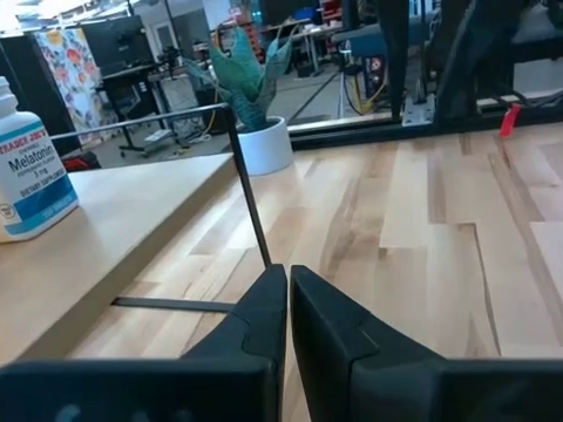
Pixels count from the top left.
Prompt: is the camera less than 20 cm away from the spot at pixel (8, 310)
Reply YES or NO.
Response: YES

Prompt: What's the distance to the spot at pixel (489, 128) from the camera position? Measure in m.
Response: ~0.597 m

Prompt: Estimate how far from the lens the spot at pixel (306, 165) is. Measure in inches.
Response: ~24.7 in

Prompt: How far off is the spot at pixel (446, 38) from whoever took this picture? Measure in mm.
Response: ~555 mm

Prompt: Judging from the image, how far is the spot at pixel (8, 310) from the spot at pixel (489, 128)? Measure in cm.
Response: ~64.2 cm

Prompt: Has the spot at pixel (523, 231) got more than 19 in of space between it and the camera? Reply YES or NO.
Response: NO

